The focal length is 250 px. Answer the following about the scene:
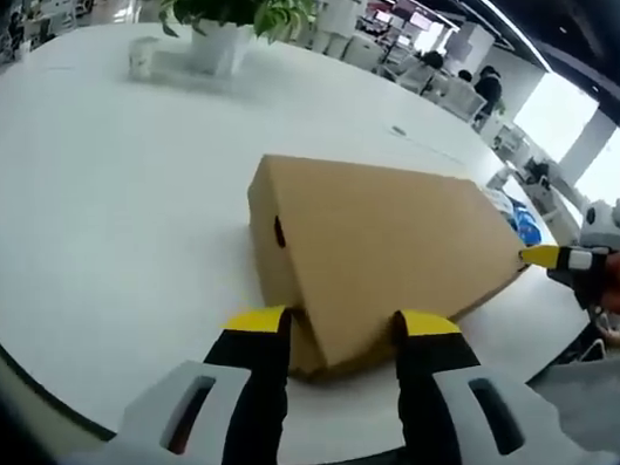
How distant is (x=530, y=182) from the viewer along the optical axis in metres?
3.154

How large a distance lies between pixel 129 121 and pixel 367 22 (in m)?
5.728

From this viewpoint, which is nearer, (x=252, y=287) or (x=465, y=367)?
(x=465, y=367)

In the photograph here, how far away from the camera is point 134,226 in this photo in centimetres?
20.2

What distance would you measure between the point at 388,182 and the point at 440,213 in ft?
0.181

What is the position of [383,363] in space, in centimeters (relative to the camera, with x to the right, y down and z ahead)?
(6.5, 12.6, 20.4)

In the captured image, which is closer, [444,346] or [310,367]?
[444,346]

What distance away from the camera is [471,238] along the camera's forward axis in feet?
0.638

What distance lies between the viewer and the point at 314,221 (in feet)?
0.490

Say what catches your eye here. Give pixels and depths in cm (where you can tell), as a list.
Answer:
- white worktop [92, 192]
- closed shoe box [377, 250]: 14.9 cm

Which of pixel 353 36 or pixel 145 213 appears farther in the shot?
pixel 353 36

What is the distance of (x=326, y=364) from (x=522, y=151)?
5410 millimetres

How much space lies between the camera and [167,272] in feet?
0.630

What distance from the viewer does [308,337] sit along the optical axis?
0.370ft

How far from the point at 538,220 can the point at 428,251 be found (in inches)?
33.61

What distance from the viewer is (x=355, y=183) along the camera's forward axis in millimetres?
184

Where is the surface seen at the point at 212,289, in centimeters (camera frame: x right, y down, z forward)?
(-8.4, 5.0, 19.9)

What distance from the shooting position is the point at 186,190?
0.250 m
